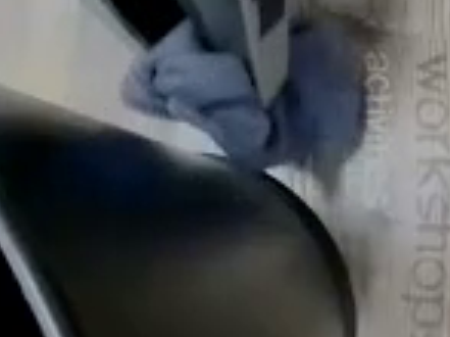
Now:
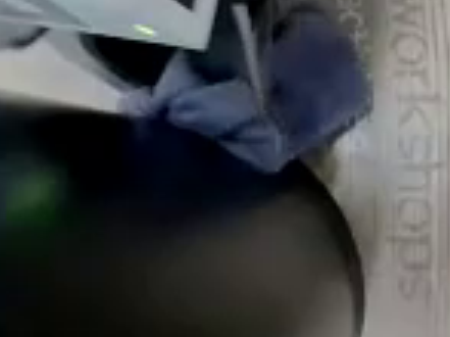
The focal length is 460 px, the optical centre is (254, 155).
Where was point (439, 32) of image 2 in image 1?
out of view
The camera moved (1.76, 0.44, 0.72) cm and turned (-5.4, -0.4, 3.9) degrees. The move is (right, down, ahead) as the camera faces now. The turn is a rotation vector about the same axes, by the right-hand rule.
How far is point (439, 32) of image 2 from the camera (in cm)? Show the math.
Match in image 1: out of view, so can't triangulate
Depth by eye ≈ 26.5 cm
